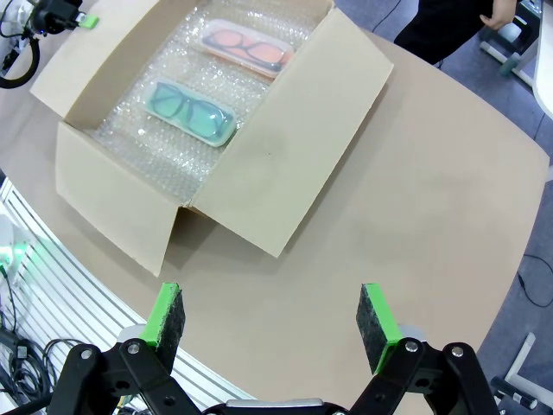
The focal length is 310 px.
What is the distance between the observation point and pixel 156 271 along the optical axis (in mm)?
394

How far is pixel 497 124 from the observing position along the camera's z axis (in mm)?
429

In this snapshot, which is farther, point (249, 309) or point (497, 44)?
point (497, 44)

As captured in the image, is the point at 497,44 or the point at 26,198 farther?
the point at 497,44

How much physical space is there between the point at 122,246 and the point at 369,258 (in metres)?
0.347

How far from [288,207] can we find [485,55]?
1762mm

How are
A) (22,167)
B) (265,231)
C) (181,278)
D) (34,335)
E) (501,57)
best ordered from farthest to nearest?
(501,57) → (34,335) → (22,167) → (181,278) → (265,231)

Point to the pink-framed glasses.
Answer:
(245, 48)

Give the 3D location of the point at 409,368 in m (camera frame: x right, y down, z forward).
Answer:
(0.042, 0.049, 0.084)

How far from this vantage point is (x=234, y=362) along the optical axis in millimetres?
407

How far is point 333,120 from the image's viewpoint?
0.391 m

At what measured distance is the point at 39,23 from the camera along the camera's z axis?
1.223 ft

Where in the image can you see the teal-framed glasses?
(190, 113)

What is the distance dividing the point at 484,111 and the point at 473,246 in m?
0.233

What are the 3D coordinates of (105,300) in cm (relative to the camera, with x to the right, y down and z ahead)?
(-36.2, 18.4, 57.5)

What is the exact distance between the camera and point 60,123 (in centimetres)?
37.3

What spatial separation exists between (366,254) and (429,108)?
0.256 meters

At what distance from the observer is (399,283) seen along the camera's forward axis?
0.406 m

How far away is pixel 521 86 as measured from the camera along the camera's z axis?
129.7 centimetres
